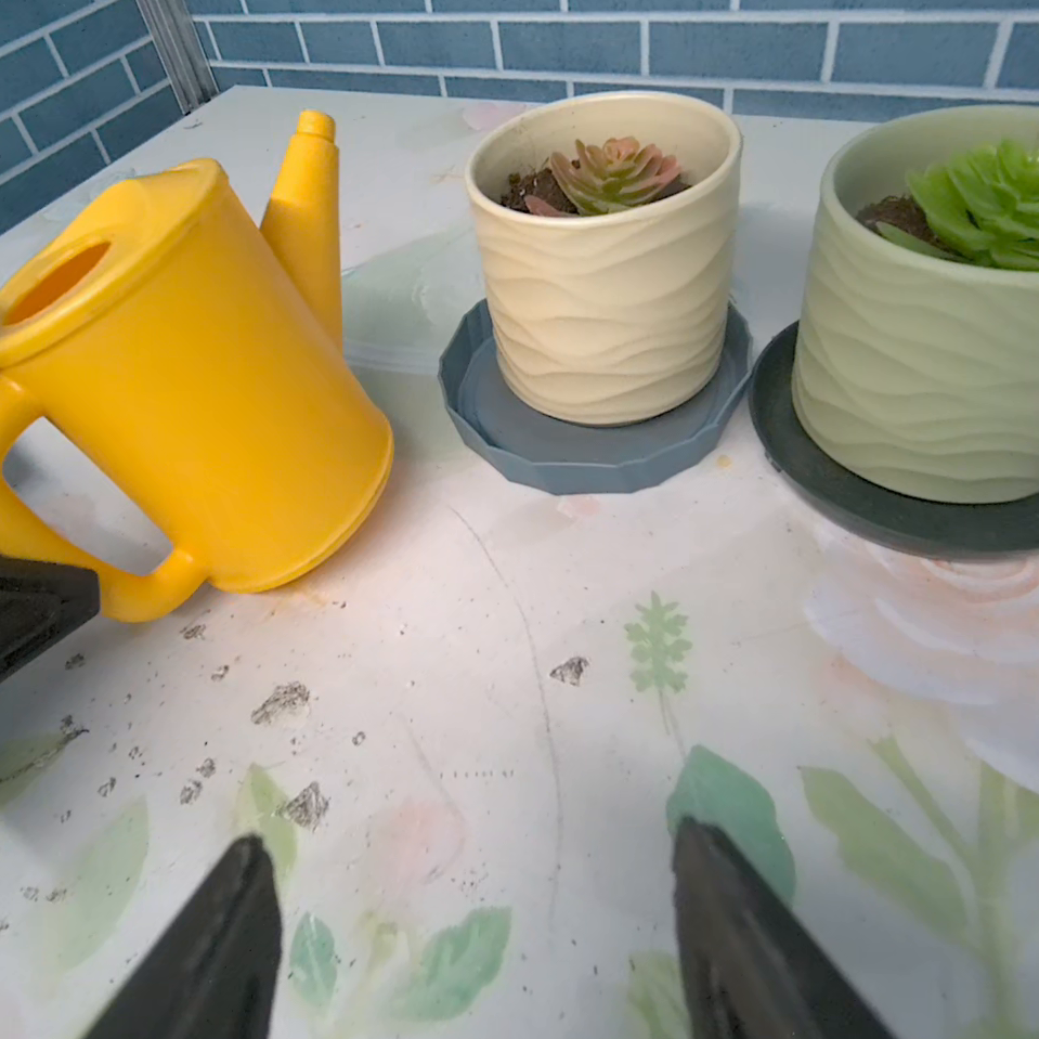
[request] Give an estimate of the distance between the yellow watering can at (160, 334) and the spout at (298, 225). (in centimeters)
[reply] Somewhere around 7.8 cm.
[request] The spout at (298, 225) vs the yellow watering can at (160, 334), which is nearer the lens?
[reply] It's the yellow watering can.
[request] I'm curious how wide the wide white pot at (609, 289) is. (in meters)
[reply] About 0.094 m, judging by the image.
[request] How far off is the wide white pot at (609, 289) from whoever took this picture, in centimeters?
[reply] Maybe 26.9 cm.
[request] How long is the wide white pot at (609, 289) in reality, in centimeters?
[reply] My estimate is 13.3 cm.
